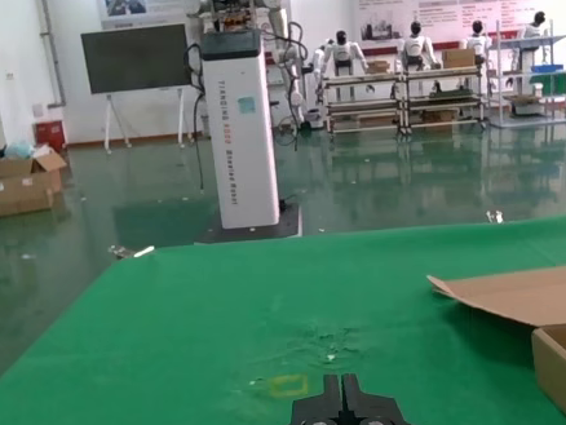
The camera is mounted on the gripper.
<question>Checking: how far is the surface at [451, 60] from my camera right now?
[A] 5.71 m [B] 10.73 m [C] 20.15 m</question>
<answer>A</answer>
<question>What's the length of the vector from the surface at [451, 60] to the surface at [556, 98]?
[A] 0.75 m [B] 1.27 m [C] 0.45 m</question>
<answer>B</answer>
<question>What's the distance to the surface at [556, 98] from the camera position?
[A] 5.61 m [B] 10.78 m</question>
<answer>A</answer>
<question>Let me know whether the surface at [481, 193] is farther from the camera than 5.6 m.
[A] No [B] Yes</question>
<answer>A</answer>
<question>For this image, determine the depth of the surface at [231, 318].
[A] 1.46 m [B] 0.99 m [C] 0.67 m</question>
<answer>C</answer>
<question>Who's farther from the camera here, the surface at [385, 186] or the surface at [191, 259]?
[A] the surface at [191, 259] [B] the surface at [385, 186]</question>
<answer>B</answer>
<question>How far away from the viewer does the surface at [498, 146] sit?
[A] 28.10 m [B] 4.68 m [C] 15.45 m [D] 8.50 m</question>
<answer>B</answer>
